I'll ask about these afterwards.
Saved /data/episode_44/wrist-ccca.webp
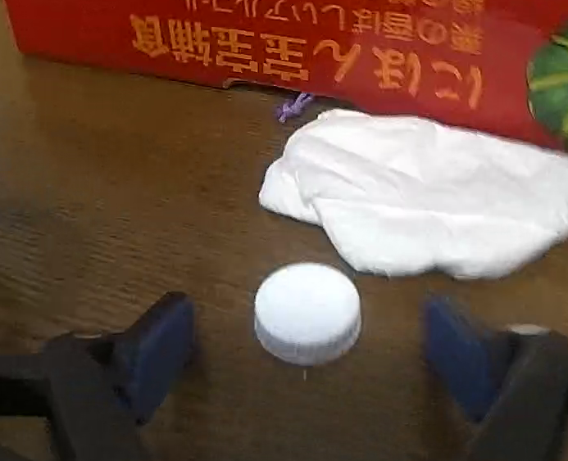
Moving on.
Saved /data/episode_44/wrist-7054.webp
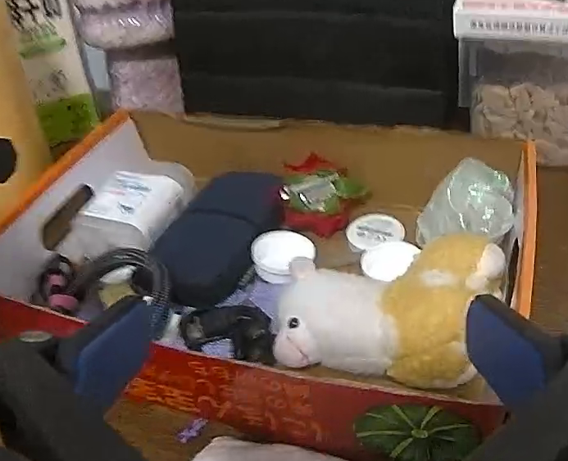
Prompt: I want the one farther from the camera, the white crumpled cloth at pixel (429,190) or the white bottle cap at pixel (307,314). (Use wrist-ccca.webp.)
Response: white crumpled cloth

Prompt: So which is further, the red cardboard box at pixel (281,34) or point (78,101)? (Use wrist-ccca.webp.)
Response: point (78,101)

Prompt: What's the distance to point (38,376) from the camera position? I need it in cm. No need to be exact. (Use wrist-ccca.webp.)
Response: 8

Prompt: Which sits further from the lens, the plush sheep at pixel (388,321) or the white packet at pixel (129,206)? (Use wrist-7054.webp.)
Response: white packet

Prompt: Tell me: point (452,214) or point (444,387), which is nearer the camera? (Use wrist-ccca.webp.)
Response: point (444,387)

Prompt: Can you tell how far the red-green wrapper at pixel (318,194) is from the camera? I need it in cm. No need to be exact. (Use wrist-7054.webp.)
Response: 43

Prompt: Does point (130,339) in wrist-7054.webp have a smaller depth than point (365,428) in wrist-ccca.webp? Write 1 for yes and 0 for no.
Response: 1

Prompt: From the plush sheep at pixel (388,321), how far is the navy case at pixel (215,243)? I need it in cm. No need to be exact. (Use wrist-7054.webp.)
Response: 14

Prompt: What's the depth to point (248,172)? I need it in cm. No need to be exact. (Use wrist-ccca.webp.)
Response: 22

